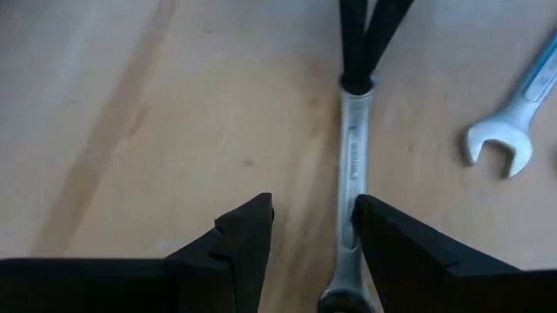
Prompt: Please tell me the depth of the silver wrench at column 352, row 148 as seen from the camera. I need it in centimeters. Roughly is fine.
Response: about 12 centimeters

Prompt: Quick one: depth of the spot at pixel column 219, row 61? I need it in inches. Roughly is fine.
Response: about 5 inches

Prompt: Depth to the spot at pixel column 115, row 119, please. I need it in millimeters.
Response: about 132 millimeters

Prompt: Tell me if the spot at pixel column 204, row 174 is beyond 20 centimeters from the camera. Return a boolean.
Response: false

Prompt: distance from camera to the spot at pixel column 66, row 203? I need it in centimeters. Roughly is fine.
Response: about 12 centimeters

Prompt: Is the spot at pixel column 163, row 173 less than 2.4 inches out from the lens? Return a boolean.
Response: false

